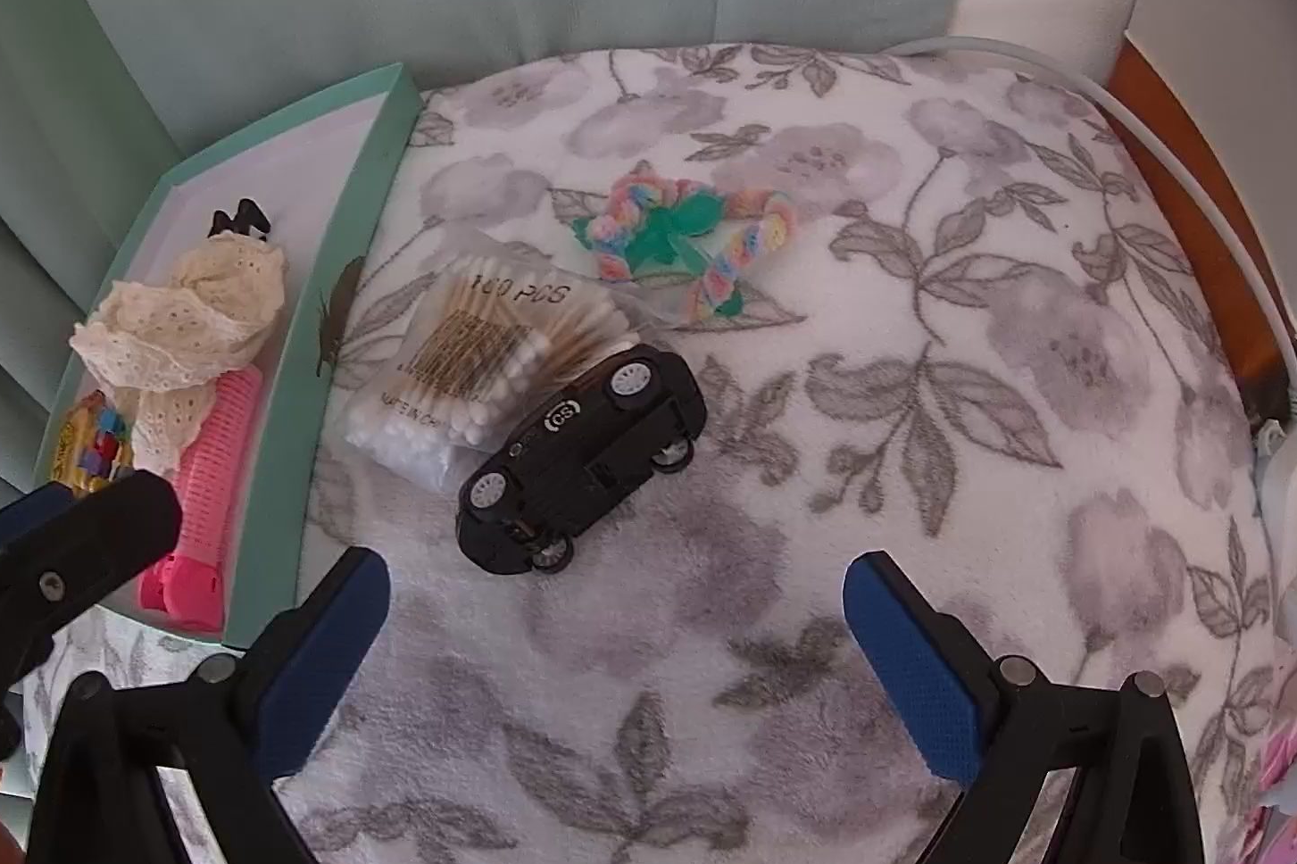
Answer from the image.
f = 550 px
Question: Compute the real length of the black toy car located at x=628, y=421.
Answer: 7.5 cm

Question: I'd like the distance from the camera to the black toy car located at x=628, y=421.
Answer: 13.6 cm

